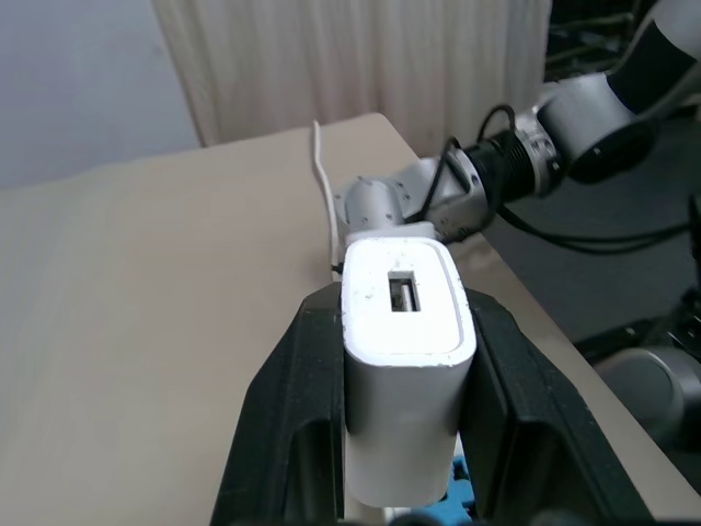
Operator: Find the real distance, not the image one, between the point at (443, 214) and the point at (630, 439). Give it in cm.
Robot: 19.0 cm
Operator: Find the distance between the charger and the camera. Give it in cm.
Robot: 7.4 cm
